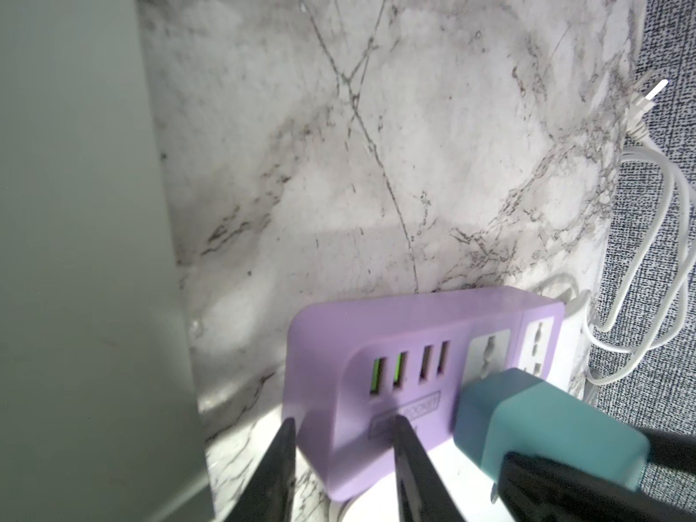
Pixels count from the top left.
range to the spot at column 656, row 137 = 32.0 centimetres
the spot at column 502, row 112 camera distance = 13.0 centimetres
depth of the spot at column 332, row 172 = 8.3 centimetres
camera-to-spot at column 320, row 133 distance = 7.8 centimetres
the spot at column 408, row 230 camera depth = 10.7 centimetres
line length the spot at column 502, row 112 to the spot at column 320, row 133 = 9.4 centimetres
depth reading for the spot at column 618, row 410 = 49.0 centimetres
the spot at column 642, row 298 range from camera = 39.9 centimetres
